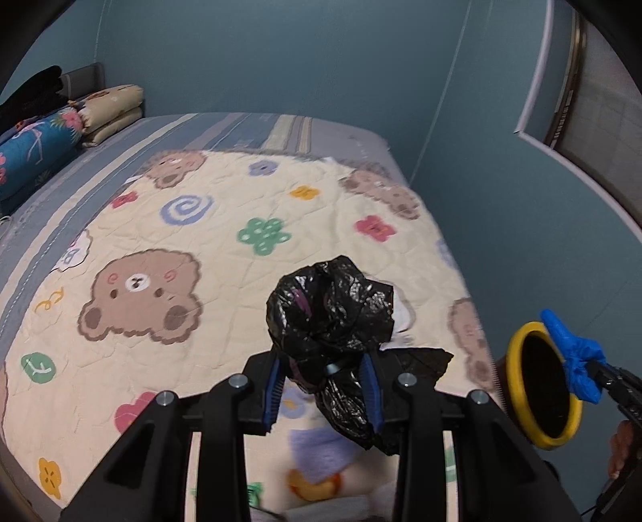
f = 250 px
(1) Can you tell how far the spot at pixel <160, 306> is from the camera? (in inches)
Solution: 12.1 in.
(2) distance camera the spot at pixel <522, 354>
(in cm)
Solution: 34.6 cm.
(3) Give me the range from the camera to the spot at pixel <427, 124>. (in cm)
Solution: 131.3 cm.
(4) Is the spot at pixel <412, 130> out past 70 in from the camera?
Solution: No.
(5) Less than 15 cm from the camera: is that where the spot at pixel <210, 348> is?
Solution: No.
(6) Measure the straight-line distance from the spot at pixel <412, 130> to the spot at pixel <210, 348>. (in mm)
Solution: 1681 mm.
